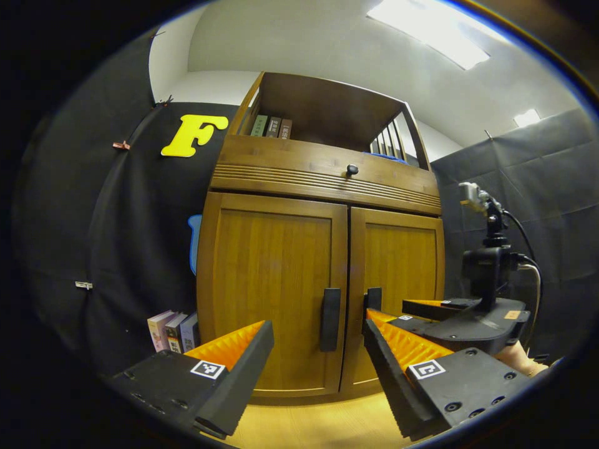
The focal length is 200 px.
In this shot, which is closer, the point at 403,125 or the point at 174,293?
the point at 174,293

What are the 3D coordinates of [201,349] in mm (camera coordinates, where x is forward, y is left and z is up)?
(88, 62, -85)

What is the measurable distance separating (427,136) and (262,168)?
87.81 inches

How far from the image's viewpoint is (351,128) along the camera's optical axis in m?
0.839

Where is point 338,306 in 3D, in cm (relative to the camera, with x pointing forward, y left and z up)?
(32.2, -6.7, -16.6)

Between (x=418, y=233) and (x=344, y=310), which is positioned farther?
(x=418, y=233)

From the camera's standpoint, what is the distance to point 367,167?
1.427ft

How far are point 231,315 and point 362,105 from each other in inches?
36.17

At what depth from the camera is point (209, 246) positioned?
1.099ft

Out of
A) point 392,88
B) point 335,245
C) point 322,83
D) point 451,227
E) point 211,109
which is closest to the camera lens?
point 335,245

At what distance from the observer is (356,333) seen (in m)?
0.345

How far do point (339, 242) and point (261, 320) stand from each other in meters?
0.227

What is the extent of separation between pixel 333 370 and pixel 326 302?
0.678 feet

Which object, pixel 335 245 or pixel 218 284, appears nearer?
pixel 218 284

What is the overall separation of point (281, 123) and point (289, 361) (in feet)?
2.853

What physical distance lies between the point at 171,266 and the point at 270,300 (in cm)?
61.0

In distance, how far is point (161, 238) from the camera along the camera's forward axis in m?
0.705

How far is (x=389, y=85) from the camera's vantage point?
142.7cm

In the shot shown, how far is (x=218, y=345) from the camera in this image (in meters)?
0.097

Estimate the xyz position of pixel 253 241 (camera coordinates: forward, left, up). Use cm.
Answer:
(35.7, 8.4, -3.5)

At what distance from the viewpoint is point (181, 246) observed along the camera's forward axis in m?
0.736

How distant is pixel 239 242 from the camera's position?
35.2cm

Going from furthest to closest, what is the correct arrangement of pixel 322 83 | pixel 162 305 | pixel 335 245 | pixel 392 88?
1. pixel 392 88
2. pixel 162 305
3. pixel 322 83
4. pixel 335 245
